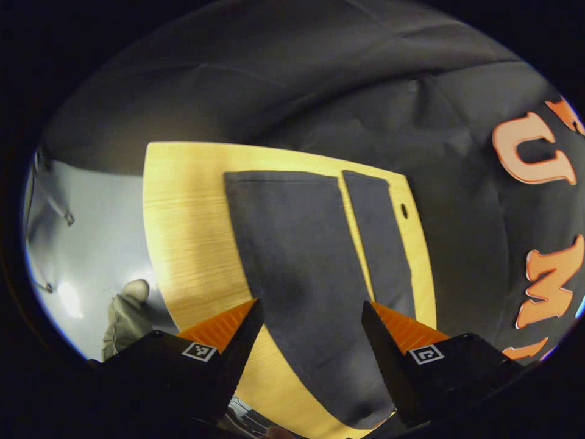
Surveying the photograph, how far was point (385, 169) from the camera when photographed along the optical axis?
0.774m

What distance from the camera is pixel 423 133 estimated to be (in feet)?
1.951

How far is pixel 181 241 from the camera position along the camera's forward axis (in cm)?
19.0

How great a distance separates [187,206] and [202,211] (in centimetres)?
1.9

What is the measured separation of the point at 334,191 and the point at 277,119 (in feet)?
1.761

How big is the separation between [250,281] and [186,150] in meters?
0.206

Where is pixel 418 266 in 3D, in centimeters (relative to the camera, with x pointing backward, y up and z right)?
(-55.2, -18.3, 42.9)

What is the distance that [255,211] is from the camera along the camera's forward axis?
0.841ft

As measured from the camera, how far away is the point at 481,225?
1.463 feet

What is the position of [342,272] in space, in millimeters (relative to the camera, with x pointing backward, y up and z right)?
(-320, -106, 85)

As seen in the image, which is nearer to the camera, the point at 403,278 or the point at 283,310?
the point at 283,310

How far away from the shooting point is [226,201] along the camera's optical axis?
0.767ft

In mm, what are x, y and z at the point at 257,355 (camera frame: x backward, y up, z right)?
(-193, -198, -52)

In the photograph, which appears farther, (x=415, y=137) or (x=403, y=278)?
(x=415, y=137)

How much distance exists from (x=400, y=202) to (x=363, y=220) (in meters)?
0.290

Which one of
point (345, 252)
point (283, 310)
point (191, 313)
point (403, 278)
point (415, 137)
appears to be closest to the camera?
point (191, 313)

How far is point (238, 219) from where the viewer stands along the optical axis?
0.239m

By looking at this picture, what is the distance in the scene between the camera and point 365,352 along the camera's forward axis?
0.941 ft

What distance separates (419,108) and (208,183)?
80.9 cm

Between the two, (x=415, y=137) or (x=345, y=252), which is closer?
(x=345, y=252)

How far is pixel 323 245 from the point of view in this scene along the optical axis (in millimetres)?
313

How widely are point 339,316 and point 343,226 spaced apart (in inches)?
7.33

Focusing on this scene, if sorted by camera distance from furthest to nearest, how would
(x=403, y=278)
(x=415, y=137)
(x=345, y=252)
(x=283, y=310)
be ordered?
(x=415, y=137) → (x=403, y=278) → (x=345, y=252) → (x=283, y=310)
